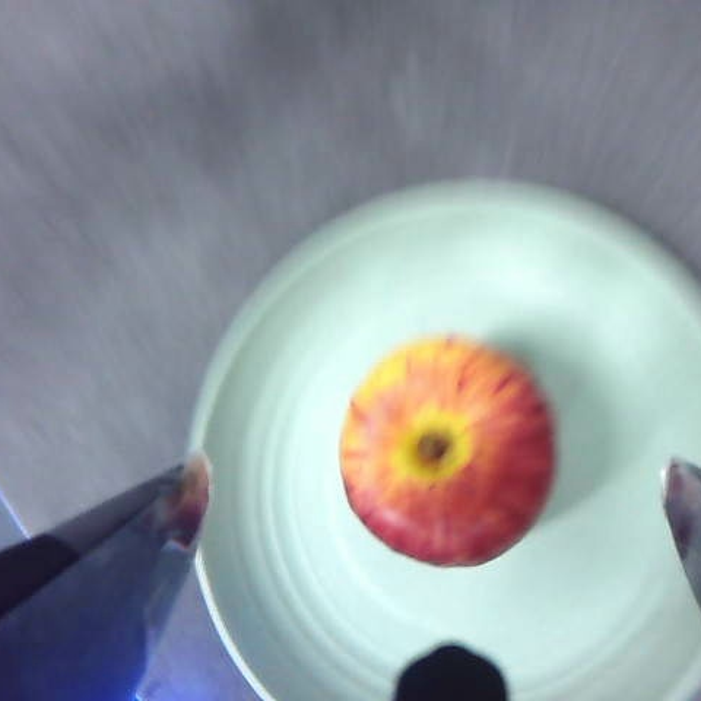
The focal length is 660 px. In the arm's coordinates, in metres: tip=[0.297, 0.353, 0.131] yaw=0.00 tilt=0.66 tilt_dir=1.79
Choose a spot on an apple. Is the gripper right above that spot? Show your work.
Apple: pixel (447, 431)
Where the gripper would land: (466, 489)
Gap right in the image ≈ -0.005 m
Gap up in the image ≈ 0.015 m
Image right, in the arm's axes = (cos(yaw), sin(yaw)) = (cos(0.00), sin(0.00)) = (1.000, 0.000)
Image up, in the arm's axes = (-sin(yaw), cos(yaw)) = (0.000, 1.000)
Move = gap right * image right + gap up * image up = -0.005 * (1.000, 0.000) + 0.015 * (0.000, 1.000) = (-0.005, 0.015) m
Target = tip + move = (0.297, 0.353) + (-0.005, 0.015) = (0.292, 0.368) m
Distance to move = sqrt((-0.005)^2 + 0.015^2) = 0.016 m
Lined up (within 0.02 m)? 0.016 < 0.02, so yes
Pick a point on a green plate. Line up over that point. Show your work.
Green plate: pixel (583, 612)
Where the gripper would land: (466, 489)
Gap right in the image ≈ 0.032 m
Gap up in the image ≈ -0.037 m
Image right, in the arm's axes = (cos(yaw), sin(yaw)) = (cos(0.00), sin(0.00)) = (1.000, 0.000)
Image up, in the arm's axes = (-sin(yaw), cos(yaw)) = (0.000, 1.000)
Move = gap right * image right + gap up * image up = 0.032 * (1.000, 0.000) + (-0.037) * (0.000, 1.000) = (0.032, -0.037) m
Target = tip + move = (0.297, 0.353) + (0.032, -0.037) = (0.329, 0.316) m
Distance to move = sqrt(0.032^2 + (-0.037)^2) = 0.049 m
Already lined up (within 0.02 m)? 0.049 >= 0.02, so no
